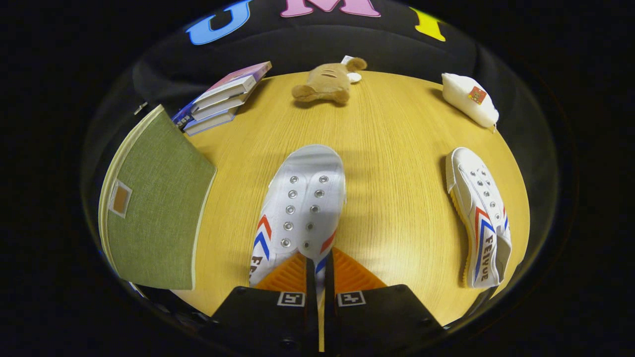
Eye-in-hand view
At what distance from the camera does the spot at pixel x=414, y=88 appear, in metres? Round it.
0.35 metres.
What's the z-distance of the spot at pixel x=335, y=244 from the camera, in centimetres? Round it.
17 centimetres.
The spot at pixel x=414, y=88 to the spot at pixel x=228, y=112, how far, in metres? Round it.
0.53 metres.
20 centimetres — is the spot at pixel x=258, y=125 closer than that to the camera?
No.
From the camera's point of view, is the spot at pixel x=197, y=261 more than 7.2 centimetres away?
Yes.
